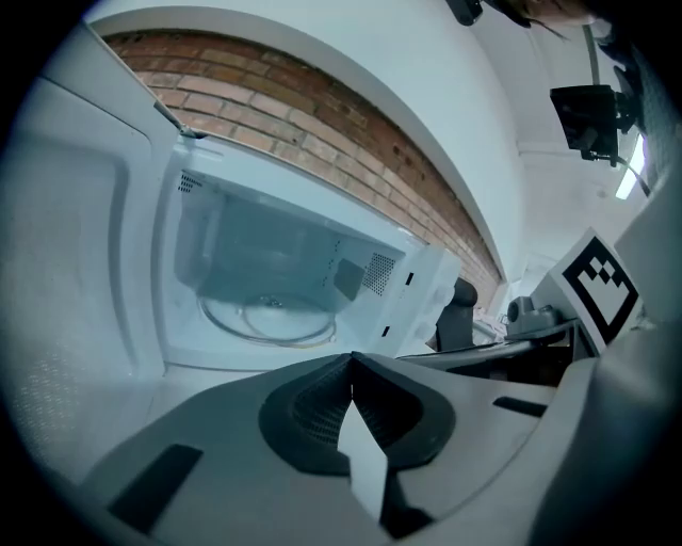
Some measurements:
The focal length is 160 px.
Operator: From where this photo was taken, how far away is the turntable plate located at <268, 318>? A rough figure will do.
Robot: Roughly 27 cm from the viewpoint.
Operator: How far away from the viewer does the point at <327, 242> sit? A rough figure will do.
Robot: 44 cm or so.
Operator: Give me the depth of the point at <398, 241>. A rough figure will do.
Robot: Close to 21 cm.
Operator: camera to the point at <350, 190> distance pls
A rough figure will do.
Robot: Estimated at 50 cm.
Operator: Compared with the point at <424, 187>, is the point at <317, 265> closer to the camera? Yes or no?
Robot: yes
